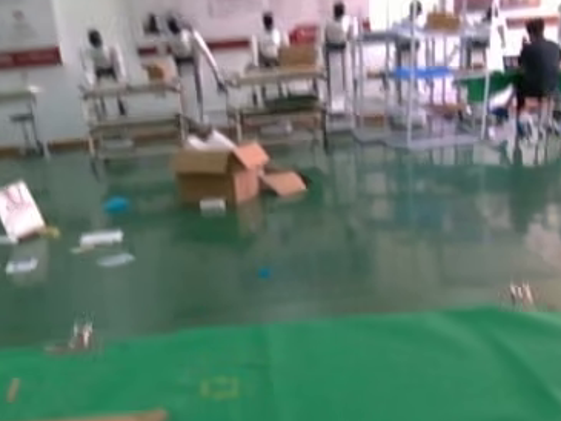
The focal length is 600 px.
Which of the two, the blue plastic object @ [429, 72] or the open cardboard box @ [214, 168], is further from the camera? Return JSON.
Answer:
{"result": "blue plastic object"}
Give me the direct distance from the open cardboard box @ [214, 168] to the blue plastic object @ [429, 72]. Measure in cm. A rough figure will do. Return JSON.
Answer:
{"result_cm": 341}
